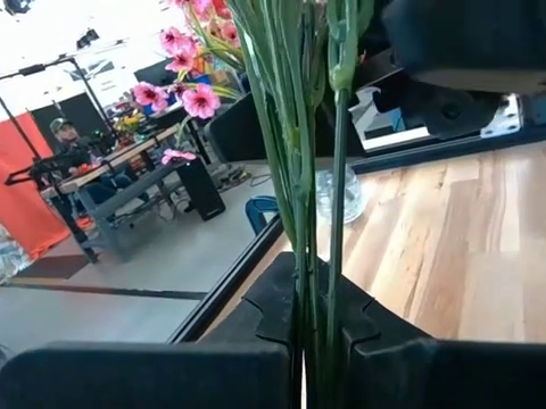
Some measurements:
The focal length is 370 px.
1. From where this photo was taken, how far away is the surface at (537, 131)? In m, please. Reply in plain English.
Judging by eye, the surface at (537, 131) is 0.526 m from the camera.
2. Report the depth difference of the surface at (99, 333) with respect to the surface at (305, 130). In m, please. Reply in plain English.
The distance from the camera to the surface at (99, 333) minus the distance to the surface at (305, 130) comes out to 2.367 m.
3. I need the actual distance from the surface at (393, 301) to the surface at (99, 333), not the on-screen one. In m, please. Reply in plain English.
From the surface at (393, 301) to the surface at (99, 333) it is 2.588 m.
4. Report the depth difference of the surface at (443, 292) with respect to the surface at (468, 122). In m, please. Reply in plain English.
Along the viewing axis, the surface at (443, 292) lies beyond the surface at (468, 122) by 0.200 m.
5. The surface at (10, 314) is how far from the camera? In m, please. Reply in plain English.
The camera depth at the surface at (10, 314) is 3.475 m.
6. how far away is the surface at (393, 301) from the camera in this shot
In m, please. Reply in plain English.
From the lens, the surface at (393, 301) is about 0.362 m away.
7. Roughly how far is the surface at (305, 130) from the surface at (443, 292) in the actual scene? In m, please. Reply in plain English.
The distance from the surface at (305, 130) to the surface at (443, 292) is 0.312 m.
